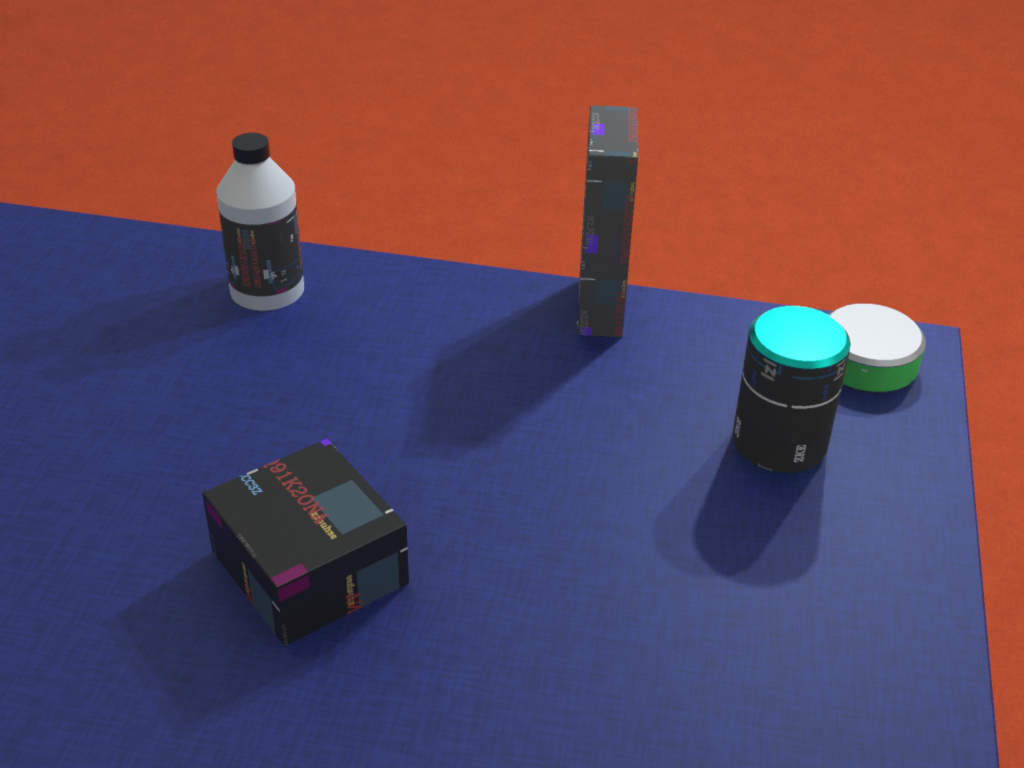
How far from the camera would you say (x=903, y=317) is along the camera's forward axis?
1138 millimetres

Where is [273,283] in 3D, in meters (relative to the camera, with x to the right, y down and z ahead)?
(-0.206, -0.087, 1.172)

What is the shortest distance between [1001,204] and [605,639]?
2.229m

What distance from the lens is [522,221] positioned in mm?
2755

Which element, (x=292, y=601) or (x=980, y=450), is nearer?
(x=292, y=601)

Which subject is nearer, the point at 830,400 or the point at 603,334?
the point at 830,400

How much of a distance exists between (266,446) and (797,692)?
440 mm

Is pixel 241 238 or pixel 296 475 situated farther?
pixel 241 238

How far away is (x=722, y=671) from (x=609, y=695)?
78 millimetres

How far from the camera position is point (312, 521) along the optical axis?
2.969 ft

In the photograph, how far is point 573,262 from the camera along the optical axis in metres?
2.643

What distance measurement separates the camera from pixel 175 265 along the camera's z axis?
123.8 cm

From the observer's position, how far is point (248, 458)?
103.9cm

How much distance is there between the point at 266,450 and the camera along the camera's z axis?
41.19 inches

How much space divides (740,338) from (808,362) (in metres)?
0.203

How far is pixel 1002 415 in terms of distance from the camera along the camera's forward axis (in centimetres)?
230.9

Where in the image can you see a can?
(790, 389)

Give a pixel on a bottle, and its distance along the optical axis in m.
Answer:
(260,228), 1.134 m

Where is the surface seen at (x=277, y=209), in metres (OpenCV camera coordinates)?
(-0.196, -0.146, 1.131)
